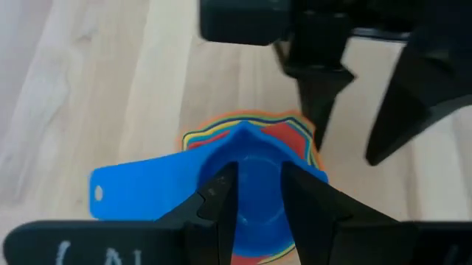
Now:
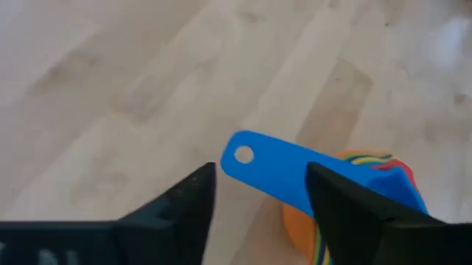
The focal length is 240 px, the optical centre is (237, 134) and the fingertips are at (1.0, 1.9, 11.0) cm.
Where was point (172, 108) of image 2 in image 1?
[41, 174]
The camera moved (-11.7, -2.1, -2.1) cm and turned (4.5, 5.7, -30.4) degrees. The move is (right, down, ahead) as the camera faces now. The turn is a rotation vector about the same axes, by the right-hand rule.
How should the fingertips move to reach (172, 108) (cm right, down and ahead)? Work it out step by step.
In image 1: (41, 174)
Lens distortion: small
Corrected for the turn = (41, 174) rotated by (-4.5, -5.7, 30.4) degrees = (1, 75)
Shift in x = 1 - 172 = -171 px
Pixels from centre = 1 - 237 = -236 px
Depth = (focal length * move right - pixels from centre * move ahead) / shift = (240 * (-11.7) - (-236) * (-2.1)) / (-171) = (-2808 - 495.6) / (-171) = -3303.6 / (-171) = 19.3 cm
Right of the camera = (x - centre x) * depth / focal length = (172 - 237) * 19.3 / 240 = -5.2 cm
Down from the camera = (y - centre y) * depth / focal length = (108 - 134) * 19.3 / 240 = -2.1 cm
Offset = (right, down, depth) - fingertips = (-5.2, -2.1, 19.3) - (1.0, 1.9, 11.0) = (-6.2, -4.0, 8.3) cm
Between the fingers? no
